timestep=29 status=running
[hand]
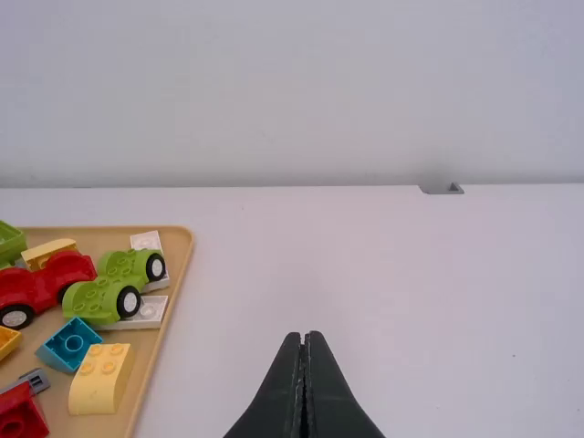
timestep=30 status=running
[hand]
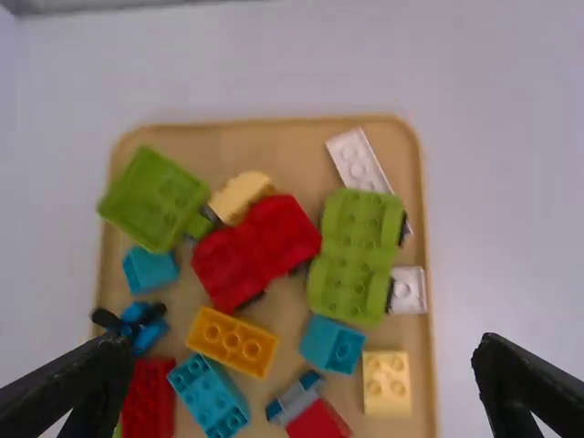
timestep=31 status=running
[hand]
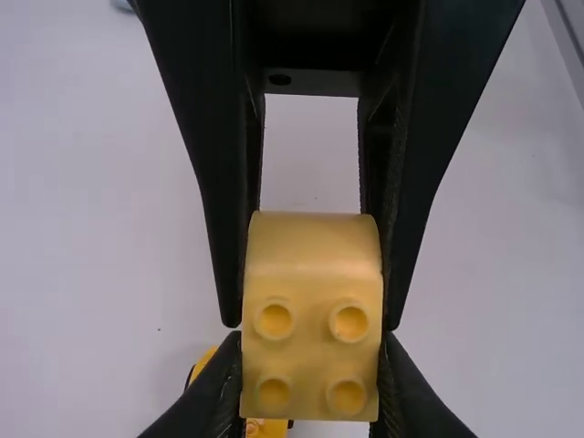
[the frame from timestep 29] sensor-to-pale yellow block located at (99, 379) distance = 262mm
